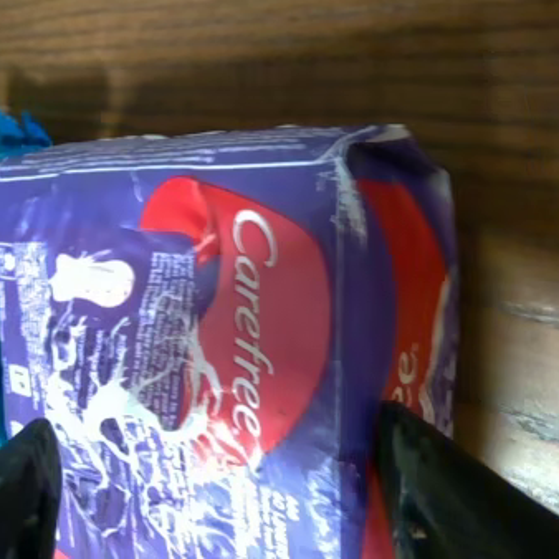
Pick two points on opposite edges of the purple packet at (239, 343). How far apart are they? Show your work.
Real size ≈ 11.1 cm
Endpoints: (1, 348), (454, 339)
Size in pixels = √((454 − 1)² + (348 − 339)²) = 453 px
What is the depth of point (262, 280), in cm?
9.2
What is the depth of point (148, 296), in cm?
10.8
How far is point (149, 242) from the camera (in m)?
0.107
